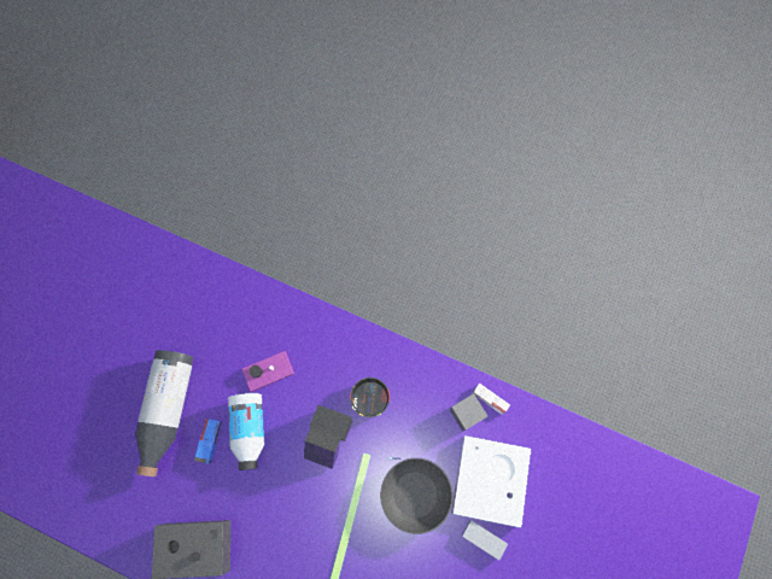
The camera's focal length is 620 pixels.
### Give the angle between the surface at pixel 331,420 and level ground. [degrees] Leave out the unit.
0

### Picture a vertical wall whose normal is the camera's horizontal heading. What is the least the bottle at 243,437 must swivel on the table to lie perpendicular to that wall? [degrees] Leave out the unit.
8

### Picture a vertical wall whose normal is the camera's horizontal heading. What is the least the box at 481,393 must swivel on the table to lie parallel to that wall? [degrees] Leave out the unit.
36

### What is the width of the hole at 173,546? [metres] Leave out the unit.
0.019

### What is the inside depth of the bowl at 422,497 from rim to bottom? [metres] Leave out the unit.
0.037

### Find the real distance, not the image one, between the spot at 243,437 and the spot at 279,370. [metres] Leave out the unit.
0.128

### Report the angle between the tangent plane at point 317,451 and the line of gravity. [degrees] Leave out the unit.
21

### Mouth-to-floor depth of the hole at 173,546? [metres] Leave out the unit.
0.022

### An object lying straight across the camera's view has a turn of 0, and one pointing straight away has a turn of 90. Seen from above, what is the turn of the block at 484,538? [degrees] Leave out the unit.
32

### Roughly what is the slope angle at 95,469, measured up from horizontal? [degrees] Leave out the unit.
0

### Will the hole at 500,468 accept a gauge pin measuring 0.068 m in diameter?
No

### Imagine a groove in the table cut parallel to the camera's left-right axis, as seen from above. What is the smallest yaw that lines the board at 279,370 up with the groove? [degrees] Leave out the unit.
23

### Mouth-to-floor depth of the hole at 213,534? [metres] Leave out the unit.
0.005

